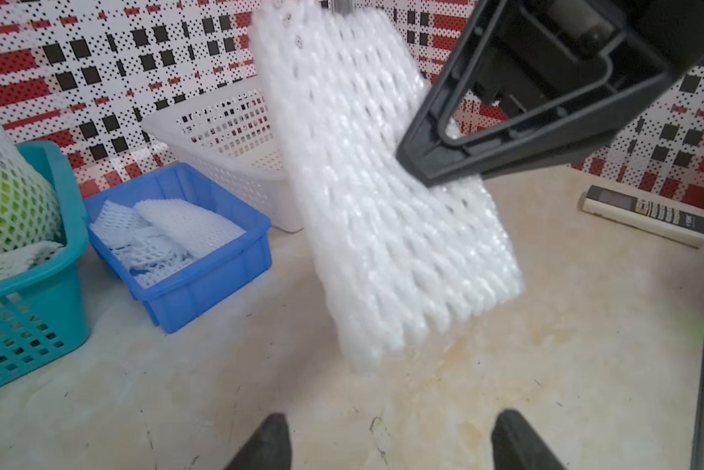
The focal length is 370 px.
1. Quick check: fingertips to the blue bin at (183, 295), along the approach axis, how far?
Around 0.217 metres.
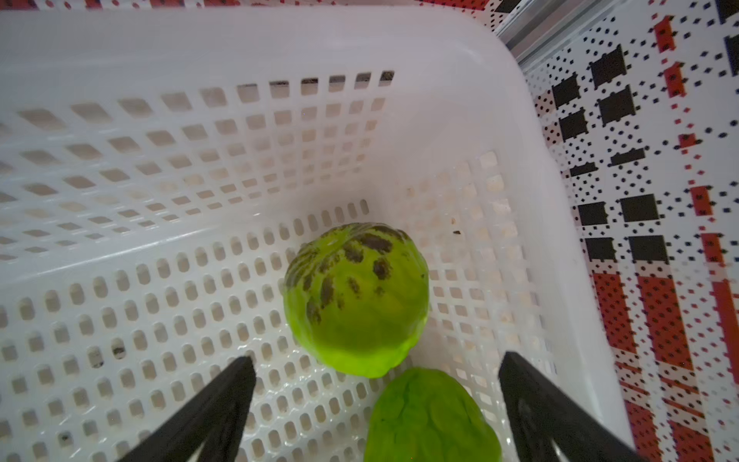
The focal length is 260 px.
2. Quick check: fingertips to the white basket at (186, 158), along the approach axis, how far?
Around 0.050 metres.
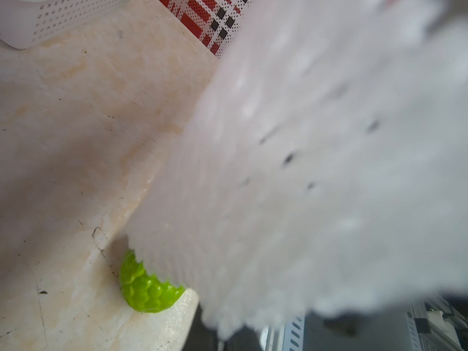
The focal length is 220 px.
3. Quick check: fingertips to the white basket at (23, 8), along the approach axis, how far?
Around 0.216 metres.
